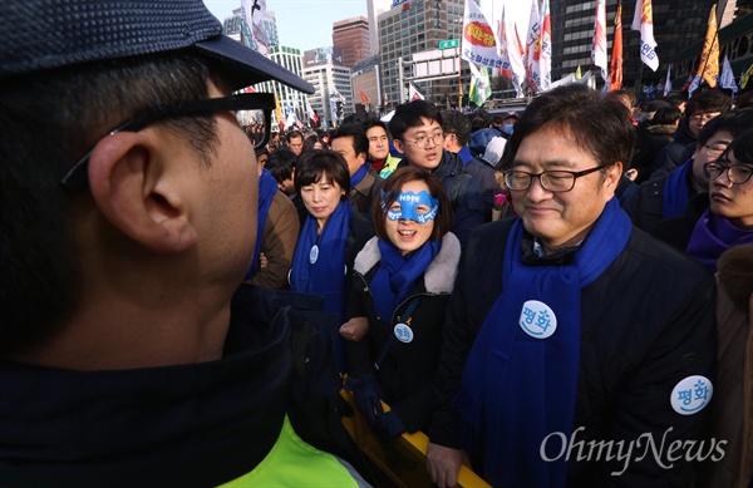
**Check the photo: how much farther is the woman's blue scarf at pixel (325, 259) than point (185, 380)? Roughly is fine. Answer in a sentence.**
My estimate is 1.5 m.

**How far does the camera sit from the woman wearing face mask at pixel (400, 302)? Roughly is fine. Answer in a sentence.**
The woman wearing face mask at pixel (400, 302) sits about 1.5 m away.

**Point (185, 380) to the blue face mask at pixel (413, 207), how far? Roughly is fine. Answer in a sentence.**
My estimate is 1.1 m.

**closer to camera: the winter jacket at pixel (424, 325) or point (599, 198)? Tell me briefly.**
Looks like point (599, 198).

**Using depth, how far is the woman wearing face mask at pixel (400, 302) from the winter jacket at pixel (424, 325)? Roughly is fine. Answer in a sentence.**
It's about 0.1 m.

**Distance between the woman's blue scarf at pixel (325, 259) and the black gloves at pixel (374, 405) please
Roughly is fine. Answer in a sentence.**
My estimate is 0.9 m.

